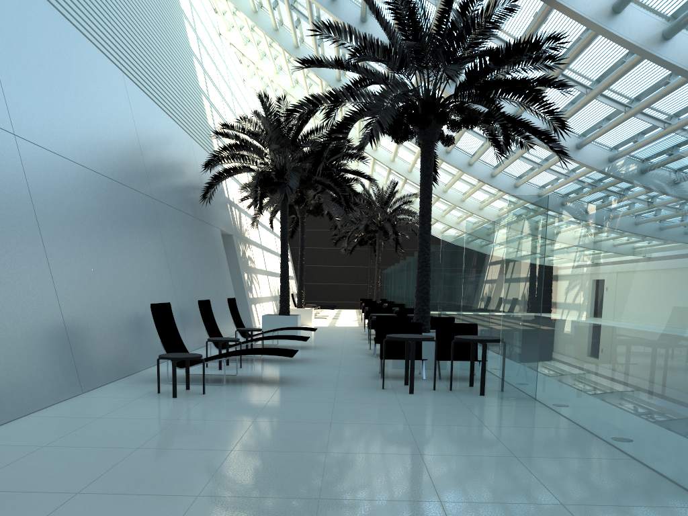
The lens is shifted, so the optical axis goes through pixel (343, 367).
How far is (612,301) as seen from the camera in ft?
18.3

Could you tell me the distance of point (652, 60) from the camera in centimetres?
1004

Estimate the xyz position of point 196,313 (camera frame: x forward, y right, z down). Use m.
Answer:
(13.73, -3.46, -1.26)

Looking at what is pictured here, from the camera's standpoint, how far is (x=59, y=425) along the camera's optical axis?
5869 millimetres

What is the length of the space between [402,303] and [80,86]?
16611 mm

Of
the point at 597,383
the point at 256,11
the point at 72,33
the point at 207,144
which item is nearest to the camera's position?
the point at 597,383

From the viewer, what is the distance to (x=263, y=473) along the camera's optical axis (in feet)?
14.7

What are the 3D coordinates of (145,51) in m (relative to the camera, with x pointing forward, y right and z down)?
(13.88, -4.70, -7.48)

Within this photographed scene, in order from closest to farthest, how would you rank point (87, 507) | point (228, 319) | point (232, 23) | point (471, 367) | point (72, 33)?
point (87, 507), point (471, 367), point (72, 33), point (228, 319), point (232, 23)

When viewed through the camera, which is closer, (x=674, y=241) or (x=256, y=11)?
(x=674, y=241)

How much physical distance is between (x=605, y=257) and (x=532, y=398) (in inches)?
99.7

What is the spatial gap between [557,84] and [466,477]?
7343mm

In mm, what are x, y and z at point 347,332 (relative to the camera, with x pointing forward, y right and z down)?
(19357, 122, -1149)

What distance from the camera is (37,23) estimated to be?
27.6 ft

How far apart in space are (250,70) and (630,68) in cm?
2686

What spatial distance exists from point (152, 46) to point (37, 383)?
11599 millimetres

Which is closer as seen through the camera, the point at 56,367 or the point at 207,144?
the point at 56,367

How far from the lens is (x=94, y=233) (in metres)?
8.93

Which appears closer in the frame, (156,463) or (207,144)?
(156,463)

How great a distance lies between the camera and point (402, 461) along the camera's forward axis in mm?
4854

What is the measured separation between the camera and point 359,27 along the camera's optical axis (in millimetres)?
15573

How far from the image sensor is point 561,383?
6.87 meters

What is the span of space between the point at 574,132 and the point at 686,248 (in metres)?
13.3
